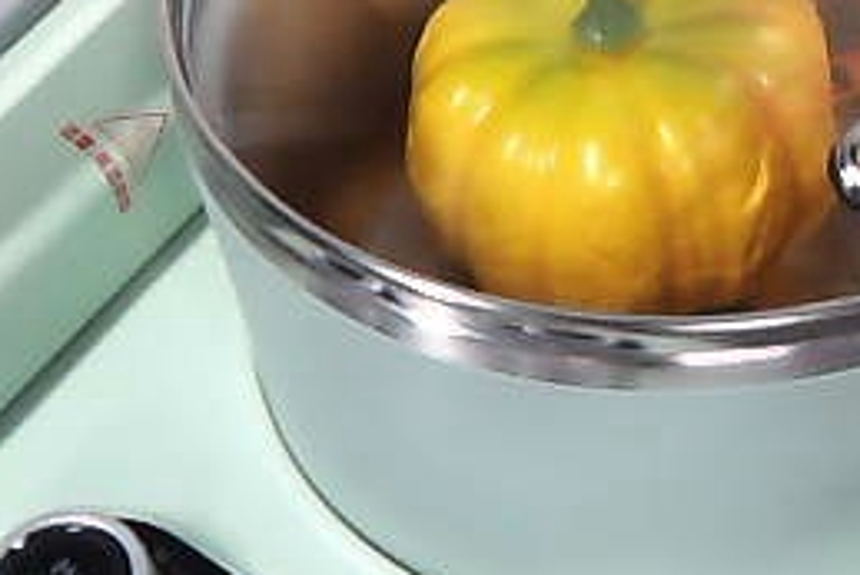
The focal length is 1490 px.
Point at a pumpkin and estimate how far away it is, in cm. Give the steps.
Location: (622, 117)
Edge pixels: (411, 117), (832, 139)
Size in the image = sqrt((832 - 411)^2 + (139 - 117)^2) = 422 px
True size ≈ 7.7 cm
Distance = focal length * true size / size in the image = 1490 * 7.7 / 422 = 27.2 cm
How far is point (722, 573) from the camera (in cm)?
24.4
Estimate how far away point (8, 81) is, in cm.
31.0
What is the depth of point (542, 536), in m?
0.244
